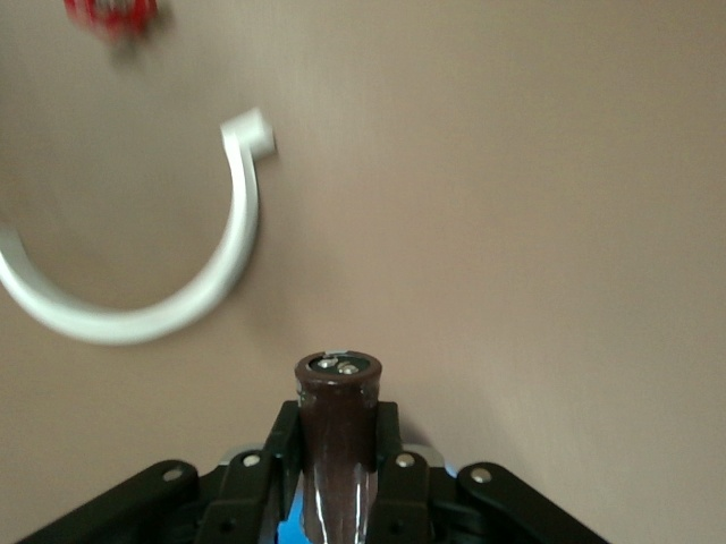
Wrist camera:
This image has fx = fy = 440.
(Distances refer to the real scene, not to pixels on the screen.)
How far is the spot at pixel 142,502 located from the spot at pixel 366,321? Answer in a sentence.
The spot at pixel 142,502 and the spot at pixel 366,321 sit about 18.4 centimeters from each other.
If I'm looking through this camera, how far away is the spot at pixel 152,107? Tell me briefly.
The spot at pixel 152,107 sits 27.4 centimeters from the camera.
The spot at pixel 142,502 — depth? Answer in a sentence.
The distance between the lens and the spot at pixel 142,502 is 9.9 centimeters.
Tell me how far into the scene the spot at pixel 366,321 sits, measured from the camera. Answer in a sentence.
The distance between the lens and the spot at pixel 366,321 is 27.4 centimeters.
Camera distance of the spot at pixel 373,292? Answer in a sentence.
The distance between the lens and the spot at pixel 373,292 is 27.4 centimeters.
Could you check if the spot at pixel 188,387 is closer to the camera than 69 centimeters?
Yep.
